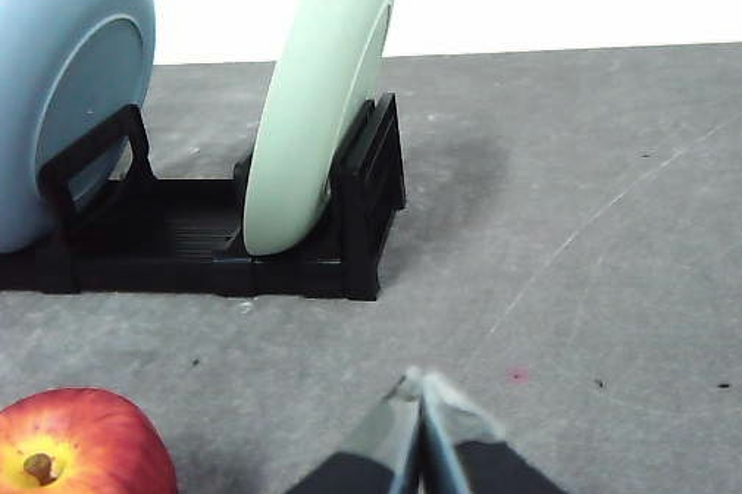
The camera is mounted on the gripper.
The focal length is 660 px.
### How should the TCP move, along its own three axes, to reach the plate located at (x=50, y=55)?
It's 7.0 inches to the left, 2.0 inches up and 8.7 inches forward in the gripper's frame.

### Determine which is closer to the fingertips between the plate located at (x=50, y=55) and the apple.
Closest is the apple.

